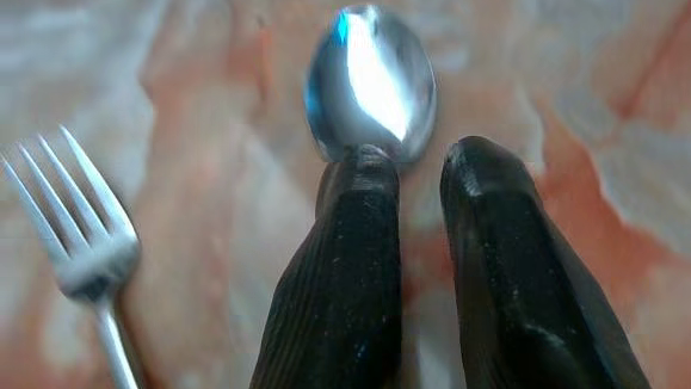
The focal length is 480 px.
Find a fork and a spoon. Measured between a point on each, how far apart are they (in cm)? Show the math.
Fork: pixel (84, 238), depth ≈ 14.3 cm
Spoon: pixel (371, 81), depth ≈ 14.9 cm
Offset across the image ≈ 9.9 cm
Depth offset = 14.9 - 14.3 = 0.6 cm
Distance = √(offset across the image² + depth offset²) = √(9.9² + 0.6²) = 9.9 cm
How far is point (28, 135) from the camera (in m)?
0.173
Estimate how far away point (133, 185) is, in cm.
15.5
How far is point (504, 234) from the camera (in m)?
0.067
